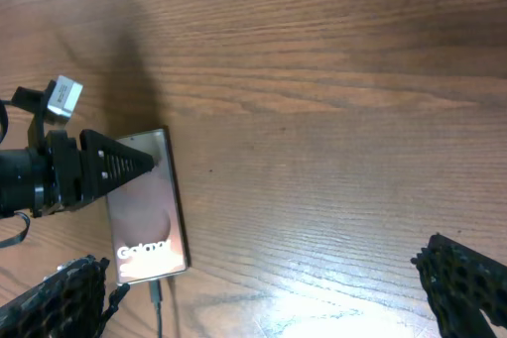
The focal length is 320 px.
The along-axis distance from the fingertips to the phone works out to 23.8 cm.
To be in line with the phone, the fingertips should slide 12.4 cm to the left.
